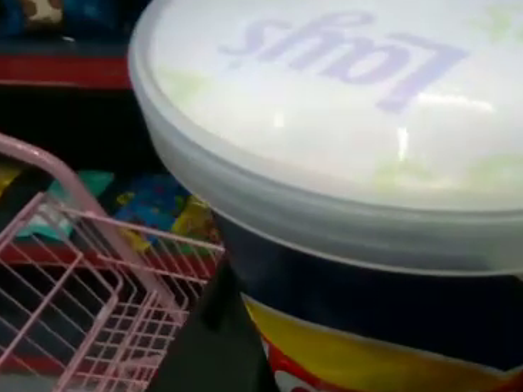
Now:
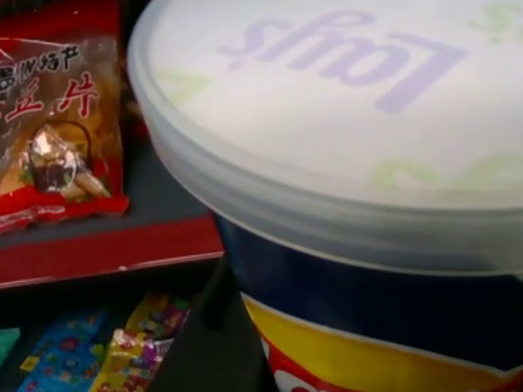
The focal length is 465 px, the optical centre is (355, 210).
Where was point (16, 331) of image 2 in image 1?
[112, 177]
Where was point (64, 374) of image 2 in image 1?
[156, 211]
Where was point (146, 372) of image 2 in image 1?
hidden
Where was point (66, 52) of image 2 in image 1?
out of view
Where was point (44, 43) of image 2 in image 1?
out of view
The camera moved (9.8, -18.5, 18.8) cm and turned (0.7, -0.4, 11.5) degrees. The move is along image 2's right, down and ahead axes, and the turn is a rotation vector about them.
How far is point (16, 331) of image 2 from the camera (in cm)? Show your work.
Match in image 1: (112, 177)
Lens distortion: small
Without the rotation = (112, 177) rotated by (-0.7, 0.4, -11.5) degrees = (115, 231)
Shift in y = 231 - 331 = -100 px
Pixels from centre = 231 - 210 = 21 px
Depth = (focal length · move down - pixels from centre · move ahead) / shift = (465 · (-18.5) - 21 · 18.8) / (-100) = (-8602.5 - 394.8) / (-100) = -8997.3 / (-100) = 90.0 cm
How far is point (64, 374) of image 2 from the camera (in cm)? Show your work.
Match in image 1: (156, 211)
Lens distortion: small
Without the rotation = (156, 211) rotated by (-0.7, 0.4, -11.5) degrees = (164, 256)
Shift in y = 256 - 374 = -118 px
Pixels from centre = 256 - 210 = 46 px
Depth = (focal length · move down - pixels from centre · move ahead) / shift = (465 · (-18.5) - 46 · 18.8) / (-118) = (-8602.5 - 864.8) / (-118) = -9467.3 / (-118) = 80.2 cm
